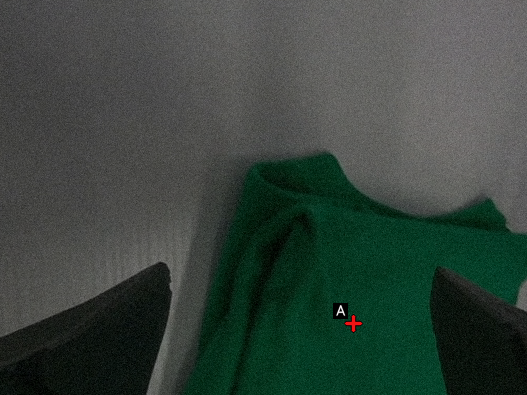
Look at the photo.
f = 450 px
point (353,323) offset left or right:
2.8 centimetres right
